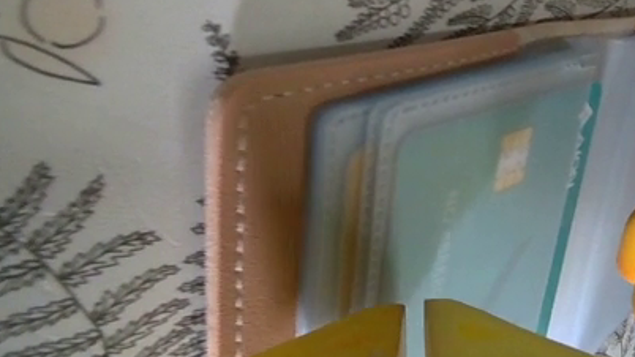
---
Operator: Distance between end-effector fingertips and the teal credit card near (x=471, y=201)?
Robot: Roughly 1.0 in.
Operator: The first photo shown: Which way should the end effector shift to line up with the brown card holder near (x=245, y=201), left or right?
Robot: Left.
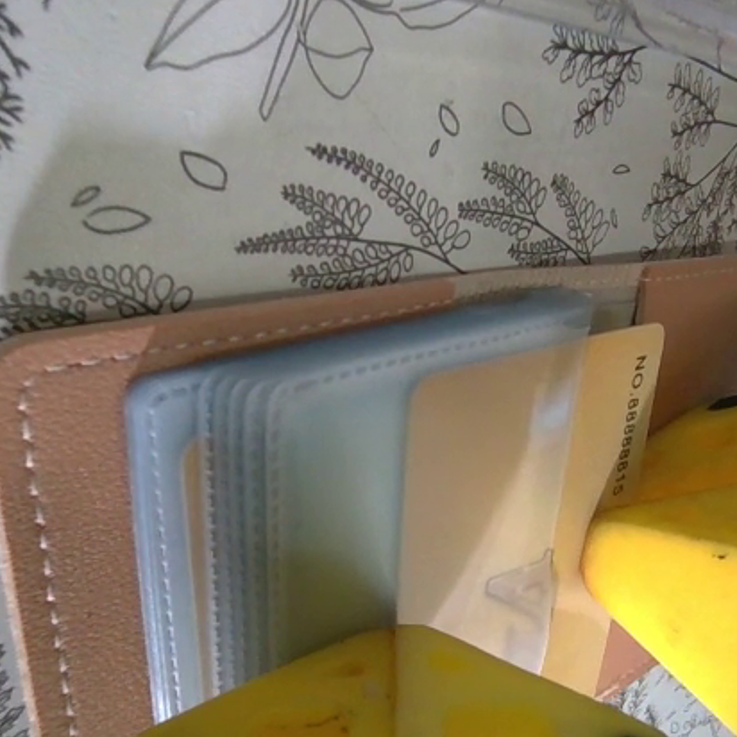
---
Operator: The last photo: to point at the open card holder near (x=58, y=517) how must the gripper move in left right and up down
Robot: Left: 1.3 in / up: 1.3 in.
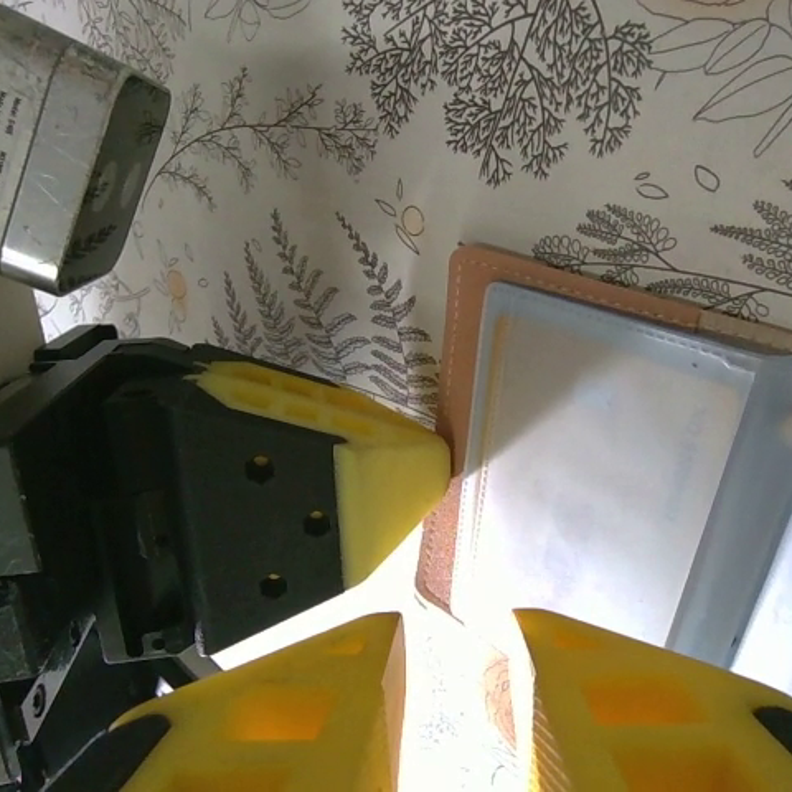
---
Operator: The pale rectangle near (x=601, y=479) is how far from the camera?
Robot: Roughly 5.2 in.
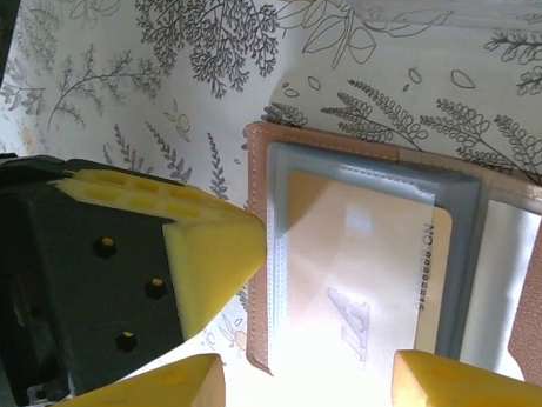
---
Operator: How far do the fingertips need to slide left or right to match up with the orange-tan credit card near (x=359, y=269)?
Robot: Right: 0.6 in.
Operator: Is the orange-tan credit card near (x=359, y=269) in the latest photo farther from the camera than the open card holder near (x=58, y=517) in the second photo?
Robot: Yes.
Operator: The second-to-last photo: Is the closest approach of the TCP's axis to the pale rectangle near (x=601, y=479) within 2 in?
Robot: Yes.
